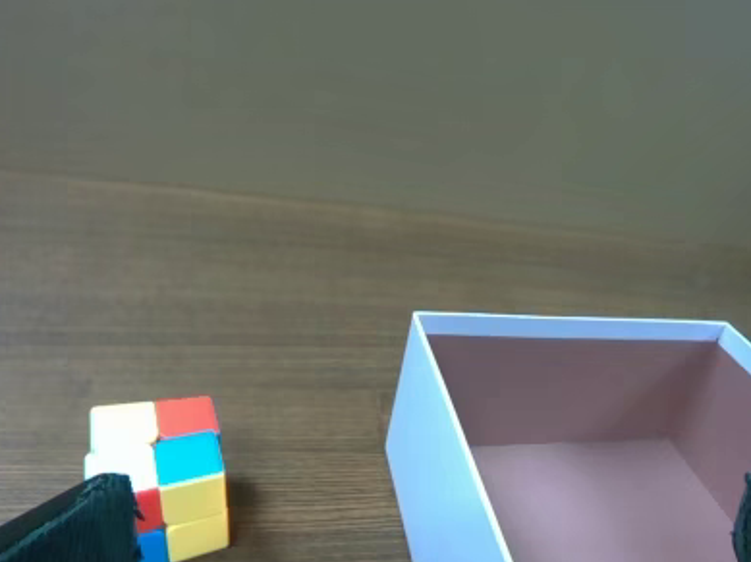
1. Is the coloured block at 199,535 leftward or rightward of the gripper? Tell me briefly.
Easy: left.
2. how far ahead of the gripper tips is the coloured block at 199,535 along its axis
Tell me briefly.
About 11.6 centimetres, forward only.
3. Is the colourful cube at 153,437 inside 30 centimetres of the manipulator's finger tips?
yes
4. wrist cam: the coloured block at 199,535 above or below the jaws' center line, how far
Tell me briefly.
13.7 centimetres down.
